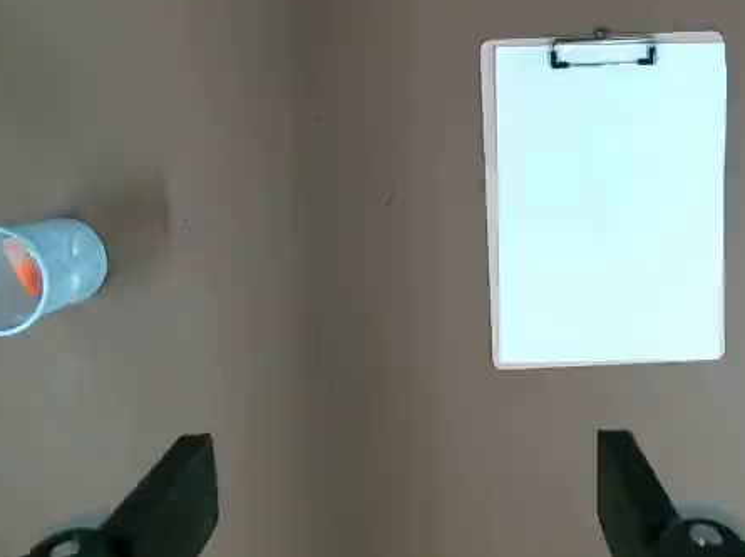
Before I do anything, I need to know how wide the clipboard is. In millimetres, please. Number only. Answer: 222
